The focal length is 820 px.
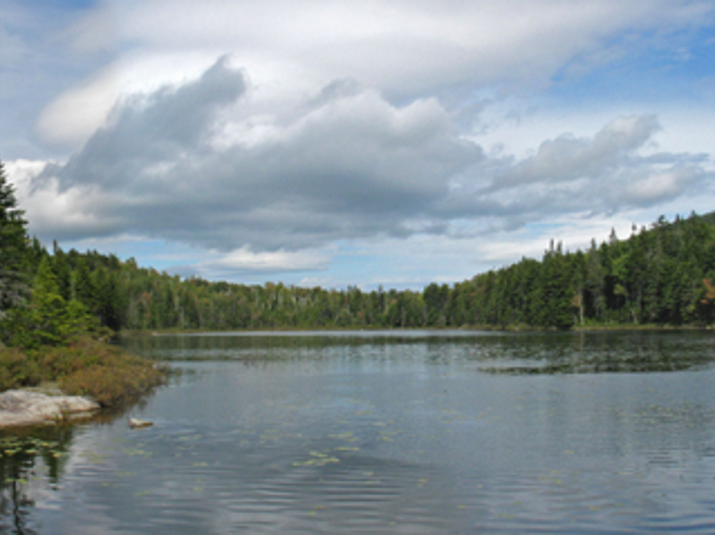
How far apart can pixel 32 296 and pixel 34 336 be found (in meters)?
7.61

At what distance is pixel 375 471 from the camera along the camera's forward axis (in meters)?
17.4

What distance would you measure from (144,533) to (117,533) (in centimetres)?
42

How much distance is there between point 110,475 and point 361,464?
16.5ft

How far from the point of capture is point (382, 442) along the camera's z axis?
2163 centimetres

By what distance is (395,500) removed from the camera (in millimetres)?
14382

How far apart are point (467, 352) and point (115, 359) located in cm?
3271

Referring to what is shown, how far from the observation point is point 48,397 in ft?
102

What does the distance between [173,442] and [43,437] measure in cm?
407

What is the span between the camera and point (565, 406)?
27946 millimetres

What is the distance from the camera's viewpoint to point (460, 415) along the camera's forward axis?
26732mm

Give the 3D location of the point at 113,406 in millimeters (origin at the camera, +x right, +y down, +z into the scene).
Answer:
(-8674, 5152, 32935)

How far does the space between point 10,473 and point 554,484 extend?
37.3 ft

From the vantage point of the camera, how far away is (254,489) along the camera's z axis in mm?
15987

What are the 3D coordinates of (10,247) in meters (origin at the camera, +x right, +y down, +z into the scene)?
(-20.21, -1.22, 54.88)

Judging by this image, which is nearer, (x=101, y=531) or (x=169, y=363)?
(x=101, y=531)

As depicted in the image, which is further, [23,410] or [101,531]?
[23,410]

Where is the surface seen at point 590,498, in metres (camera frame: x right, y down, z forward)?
(4.02, 3.97, 13.61)

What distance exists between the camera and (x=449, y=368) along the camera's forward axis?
50.7 m

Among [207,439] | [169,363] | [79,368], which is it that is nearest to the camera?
[207,439]

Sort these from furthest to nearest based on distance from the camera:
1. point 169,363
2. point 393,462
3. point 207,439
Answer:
point 169,363 → point 207,439 → point 393,462

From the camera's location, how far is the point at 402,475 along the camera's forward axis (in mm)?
16731
